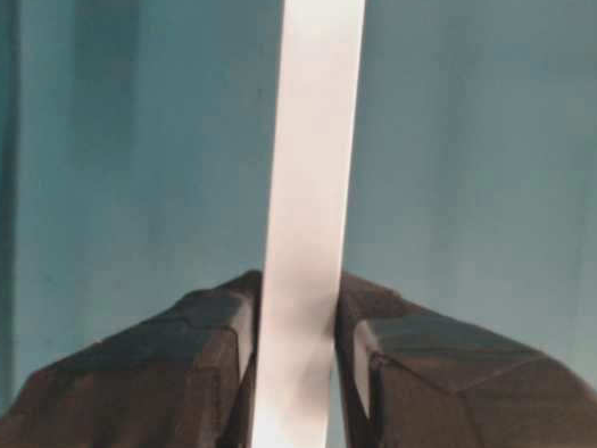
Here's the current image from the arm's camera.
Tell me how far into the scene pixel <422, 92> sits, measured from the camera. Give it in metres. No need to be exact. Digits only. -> 0.43
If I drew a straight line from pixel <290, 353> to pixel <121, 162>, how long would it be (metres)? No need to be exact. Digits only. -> 0.32
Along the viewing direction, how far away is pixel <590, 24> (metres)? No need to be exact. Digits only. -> 0.41
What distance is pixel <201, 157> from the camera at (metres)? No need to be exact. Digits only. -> 0.44
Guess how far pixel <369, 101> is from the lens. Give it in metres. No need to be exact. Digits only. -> 0.43
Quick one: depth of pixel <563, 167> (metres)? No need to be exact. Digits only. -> 0.42
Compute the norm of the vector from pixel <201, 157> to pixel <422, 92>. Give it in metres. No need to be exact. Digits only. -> 0.14
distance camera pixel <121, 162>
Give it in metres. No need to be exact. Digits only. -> 0.43
